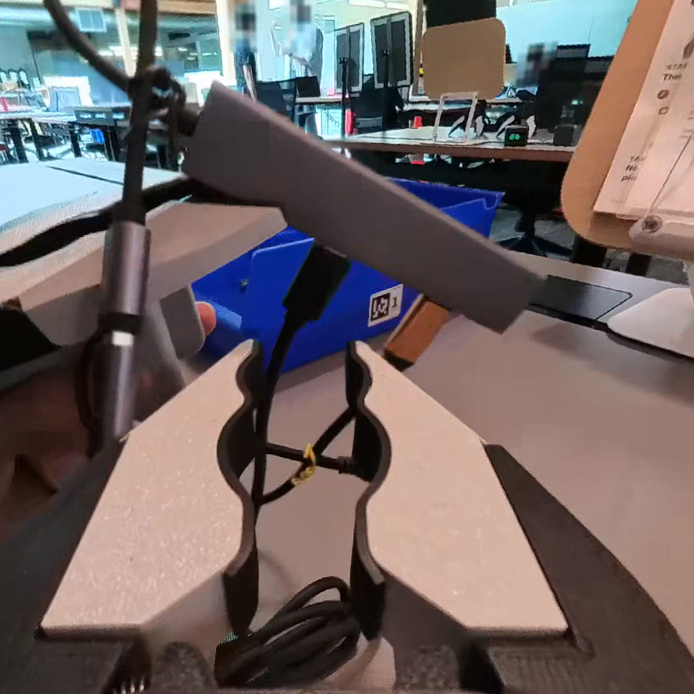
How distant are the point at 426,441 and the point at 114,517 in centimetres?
5.7

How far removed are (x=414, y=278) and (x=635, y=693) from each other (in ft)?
0.344

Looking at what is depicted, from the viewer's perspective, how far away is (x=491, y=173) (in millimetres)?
1882

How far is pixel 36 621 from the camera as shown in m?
0.057

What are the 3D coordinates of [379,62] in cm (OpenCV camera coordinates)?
(14.9, -149.2, 278.6)

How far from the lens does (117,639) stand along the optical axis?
0.184 feet

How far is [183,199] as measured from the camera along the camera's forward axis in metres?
0.126

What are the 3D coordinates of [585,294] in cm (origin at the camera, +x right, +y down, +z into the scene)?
(24.3, -5.1, 54.3)

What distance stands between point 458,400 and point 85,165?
4.911 ft

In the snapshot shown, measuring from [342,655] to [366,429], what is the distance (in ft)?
0.422

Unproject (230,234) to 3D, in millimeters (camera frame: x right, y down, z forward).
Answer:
(-29, -26, 119)

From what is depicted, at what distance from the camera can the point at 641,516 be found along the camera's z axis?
0.847 feet

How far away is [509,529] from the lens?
0.076m

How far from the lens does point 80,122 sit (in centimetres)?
431.2

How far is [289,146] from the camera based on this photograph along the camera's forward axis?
0.391 feet

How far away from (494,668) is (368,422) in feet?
0.166

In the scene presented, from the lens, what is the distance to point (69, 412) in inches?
5.32
